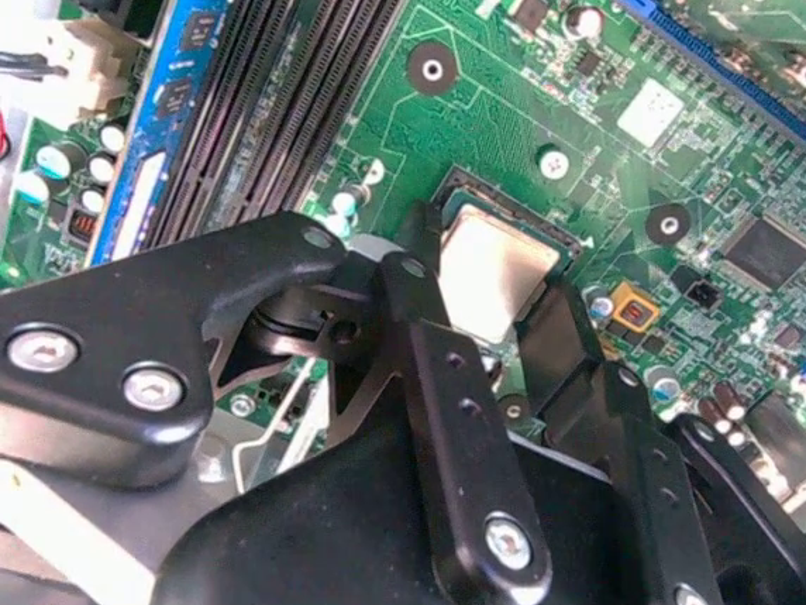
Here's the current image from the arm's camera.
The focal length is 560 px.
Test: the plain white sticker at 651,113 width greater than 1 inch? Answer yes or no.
no
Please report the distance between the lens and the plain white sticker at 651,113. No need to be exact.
around 5 inches
